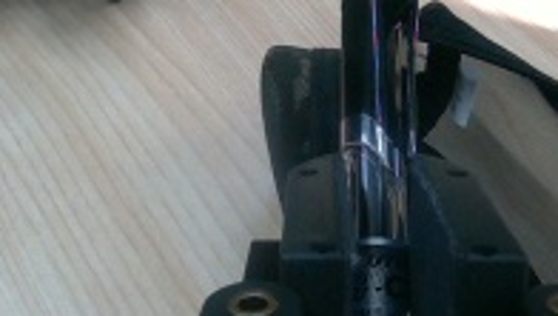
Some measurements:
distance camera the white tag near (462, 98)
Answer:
199 mm
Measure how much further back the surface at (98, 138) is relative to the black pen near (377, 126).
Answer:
119 mm
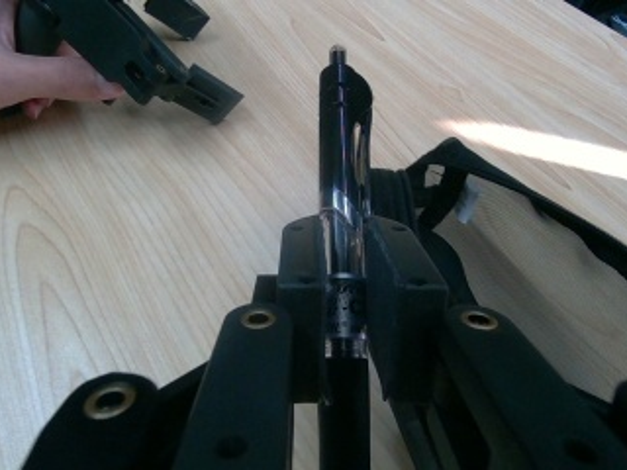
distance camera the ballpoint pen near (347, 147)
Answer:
120 mm
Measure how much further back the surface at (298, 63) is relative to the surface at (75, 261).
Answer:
105 mm
